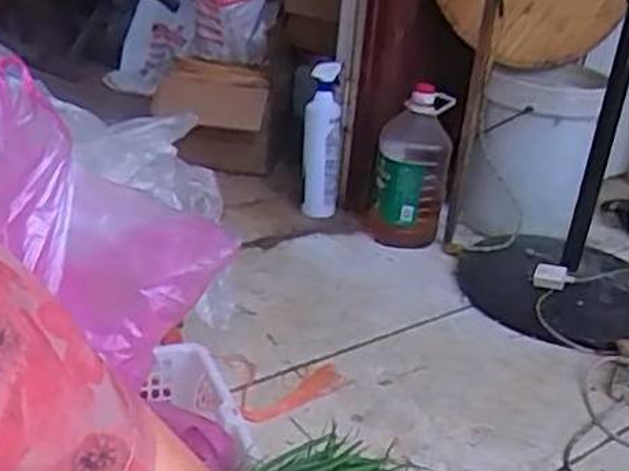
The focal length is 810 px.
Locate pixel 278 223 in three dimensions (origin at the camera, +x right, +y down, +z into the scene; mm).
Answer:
(-87, -28, 1986)

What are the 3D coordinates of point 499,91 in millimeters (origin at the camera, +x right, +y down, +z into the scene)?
(412, -322, 1789)

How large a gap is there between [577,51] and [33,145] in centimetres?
145.5

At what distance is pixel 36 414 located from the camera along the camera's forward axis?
0.730ft

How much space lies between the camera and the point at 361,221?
73.84 inches

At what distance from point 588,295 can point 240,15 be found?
125.7 cm

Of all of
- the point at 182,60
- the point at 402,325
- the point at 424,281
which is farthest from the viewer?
the point at 182,60

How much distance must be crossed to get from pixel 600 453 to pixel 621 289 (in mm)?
488

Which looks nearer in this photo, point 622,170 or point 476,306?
point 476,306

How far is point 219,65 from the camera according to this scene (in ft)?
7.517

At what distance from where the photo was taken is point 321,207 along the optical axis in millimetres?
1966

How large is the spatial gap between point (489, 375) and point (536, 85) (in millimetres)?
699

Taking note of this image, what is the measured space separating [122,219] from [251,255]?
909mm

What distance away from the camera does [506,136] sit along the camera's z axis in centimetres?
179.4

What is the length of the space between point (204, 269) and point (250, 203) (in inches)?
52.23

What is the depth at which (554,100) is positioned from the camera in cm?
173.5

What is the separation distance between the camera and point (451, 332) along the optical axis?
4.917 feet

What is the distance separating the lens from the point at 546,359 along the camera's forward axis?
1.449 m

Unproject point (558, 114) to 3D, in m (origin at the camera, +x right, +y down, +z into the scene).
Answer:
(0.536, -0.267, 1.756)

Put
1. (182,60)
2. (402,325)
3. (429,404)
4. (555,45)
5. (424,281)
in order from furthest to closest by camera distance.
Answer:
(182,60) > (555,45) > (424,281) > (402,325) > (429,404)

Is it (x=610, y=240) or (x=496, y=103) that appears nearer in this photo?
(x=496, y=103)

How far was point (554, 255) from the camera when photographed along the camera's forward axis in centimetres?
169.4

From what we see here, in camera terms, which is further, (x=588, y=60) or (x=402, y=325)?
(x=588, y=60)
